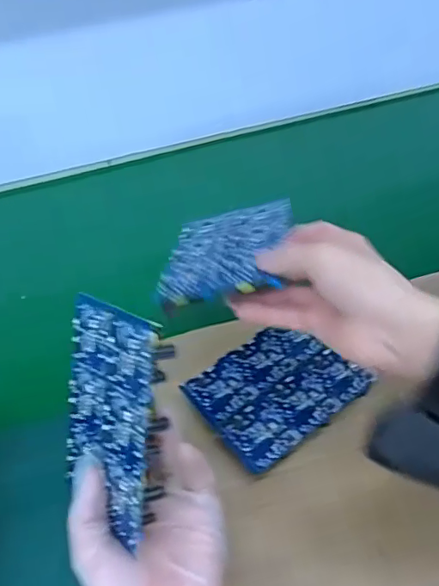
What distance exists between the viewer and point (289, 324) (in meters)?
0.35

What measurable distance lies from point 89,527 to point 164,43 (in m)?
1.16

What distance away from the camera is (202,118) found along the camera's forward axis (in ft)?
4.18

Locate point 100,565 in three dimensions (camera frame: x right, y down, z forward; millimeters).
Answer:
(-66, 151, 285)

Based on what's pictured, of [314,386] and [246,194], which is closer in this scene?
[314,386]

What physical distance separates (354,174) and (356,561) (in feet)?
2.98

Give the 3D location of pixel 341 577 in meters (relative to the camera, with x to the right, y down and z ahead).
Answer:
(0.080, 0.185, 0.334)

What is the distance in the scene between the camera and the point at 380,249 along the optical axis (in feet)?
3.73

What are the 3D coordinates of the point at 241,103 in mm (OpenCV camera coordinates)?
(53, -448, 1231)

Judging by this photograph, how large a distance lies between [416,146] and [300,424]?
2.599ft

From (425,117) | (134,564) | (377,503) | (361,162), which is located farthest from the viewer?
(361,162)

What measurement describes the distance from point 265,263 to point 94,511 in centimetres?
18.5

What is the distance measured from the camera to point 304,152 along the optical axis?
1.16 m

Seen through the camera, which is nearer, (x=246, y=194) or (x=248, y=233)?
(x=248, y=233)

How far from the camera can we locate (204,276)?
0.37m

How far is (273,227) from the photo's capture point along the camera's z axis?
1.321 feet

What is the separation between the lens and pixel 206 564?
0.29 m

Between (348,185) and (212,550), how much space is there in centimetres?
95.8

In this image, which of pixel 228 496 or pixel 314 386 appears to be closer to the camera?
pixel 228 496

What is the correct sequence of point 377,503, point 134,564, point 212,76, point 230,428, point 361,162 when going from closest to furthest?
point 134,564 < point 377,503 < point 230,428 < point 361,162 < point 212,76

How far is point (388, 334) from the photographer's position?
282mm

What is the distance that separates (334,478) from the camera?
0.37 meters

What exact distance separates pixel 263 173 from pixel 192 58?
30.7 centimetres
